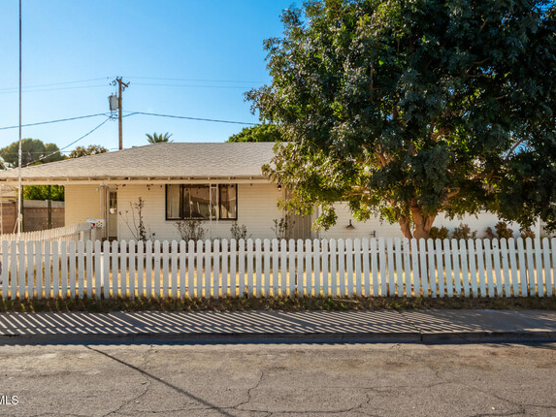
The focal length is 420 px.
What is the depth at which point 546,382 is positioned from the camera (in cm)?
451

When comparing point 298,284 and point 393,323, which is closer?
point 393,323

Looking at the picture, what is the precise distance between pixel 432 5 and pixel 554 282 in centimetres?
584

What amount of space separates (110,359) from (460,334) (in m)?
4.86

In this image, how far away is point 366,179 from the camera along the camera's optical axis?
10164mm

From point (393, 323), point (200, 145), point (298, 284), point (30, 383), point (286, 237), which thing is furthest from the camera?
point (200, 145)

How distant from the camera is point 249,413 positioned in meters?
3.73

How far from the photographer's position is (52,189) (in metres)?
30.8

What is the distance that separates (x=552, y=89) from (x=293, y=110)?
490 cm

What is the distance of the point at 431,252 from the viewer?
8.25 meters

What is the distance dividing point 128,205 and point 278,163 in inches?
307

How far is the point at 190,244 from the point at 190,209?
8.16 m

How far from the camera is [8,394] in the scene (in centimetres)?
409

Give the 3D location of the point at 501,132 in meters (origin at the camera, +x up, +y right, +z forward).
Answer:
(1.31, 3.82, 7.33)

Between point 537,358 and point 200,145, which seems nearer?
point 537,358

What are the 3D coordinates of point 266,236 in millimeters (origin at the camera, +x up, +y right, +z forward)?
(-1058, -451, 16040)

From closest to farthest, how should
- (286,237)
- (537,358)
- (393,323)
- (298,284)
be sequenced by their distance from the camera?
(537,358) → (393,323) → (298,284) → (286,237)

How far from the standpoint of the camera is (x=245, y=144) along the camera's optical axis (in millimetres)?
20149

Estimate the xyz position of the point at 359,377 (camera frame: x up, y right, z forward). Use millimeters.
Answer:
(-1864, 895, 4652)

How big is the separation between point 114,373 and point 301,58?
7.04m

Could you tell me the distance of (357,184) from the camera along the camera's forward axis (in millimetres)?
10511

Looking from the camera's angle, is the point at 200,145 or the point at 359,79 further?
the point at 200,145

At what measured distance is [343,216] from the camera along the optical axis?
16298 millimetres
